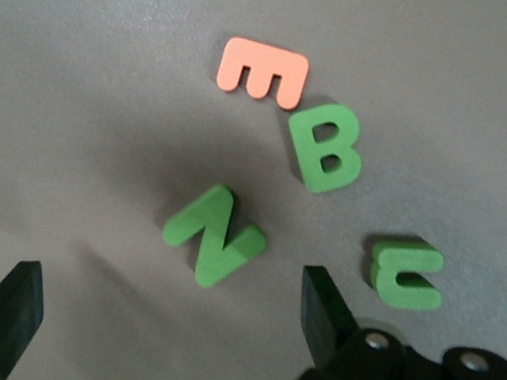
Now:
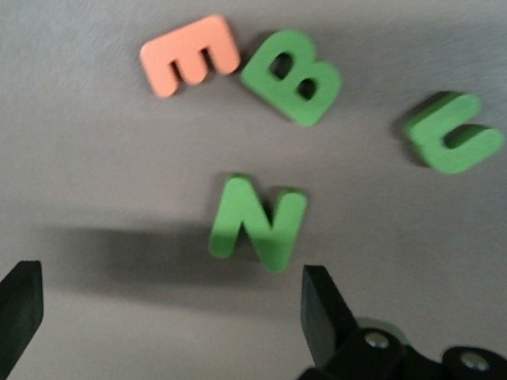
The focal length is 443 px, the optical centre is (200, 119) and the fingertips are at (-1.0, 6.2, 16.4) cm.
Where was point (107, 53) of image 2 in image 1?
[199, 21]
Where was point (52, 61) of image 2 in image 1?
out of view
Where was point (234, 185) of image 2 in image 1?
[219, 194]
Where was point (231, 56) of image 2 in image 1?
[292, 96]
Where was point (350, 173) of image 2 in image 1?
[311, 249]
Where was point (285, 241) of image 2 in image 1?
[225, 266]
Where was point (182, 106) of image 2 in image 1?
[225, 105]
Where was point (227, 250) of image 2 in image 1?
[176, 241]
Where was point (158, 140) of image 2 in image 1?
[187, 117]
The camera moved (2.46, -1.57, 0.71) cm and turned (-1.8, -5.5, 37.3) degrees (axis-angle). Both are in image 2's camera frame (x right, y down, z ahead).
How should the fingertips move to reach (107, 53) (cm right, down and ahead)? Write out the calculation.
Match in image 1: (199, 21)
Lens distortion: small
Corrected for the turn = (199, 21) rotated by (1.8, 5.5, -37.3) degrees = (175, 15)
Parallax in x = 175 - 107 = 68 px
Pixels from centre = 175 - 200 = -25 px
Depth = (focal length · move right - pixels from centre · move ahead) / parallax = (443 · 2.46 - (-25) · 0.71) / 68 = (1089.78 - (-17.75)) / 68 = 1107.53 / 68 = 16.3 cm
Right of the camera = (x - centre x) · depth / focal length = (107 - 200) · 16.3 / 443 = -3.4 cm
Down from the camera = (y - centre y) · depth / focal length = (53 - 119) · 16.3 / 443 = -2.4 cm
Offset = (right, down, depth) - fingertips = (-3.4, -2.4, 16.3) - (-1.0, 6.2, 16.4) = (-2.4, -8.6, -0.1) cm
Between the fingers? no
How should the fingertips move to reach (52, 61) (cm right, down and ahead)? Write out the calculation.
Match in image 1: out of view, so can't triangulate
Depth ≈ 16.5 cm
Right of the camera = (x - centre x) · depth / focal length = (52 - 200) · 16.5 / 443 = -5.5 cm
Down from the camera = (y - centre y) · depth / focal length = (61 - 119) · 16.5 / 443 = -2.2 cm
Offset = (right, down, depth) - fingertips = (-5.5, -2.2, 16.5) - (-1.0, 6.2, 16.4) = (-4.5, -8.4, 0.1) cm
Between the fingers? no
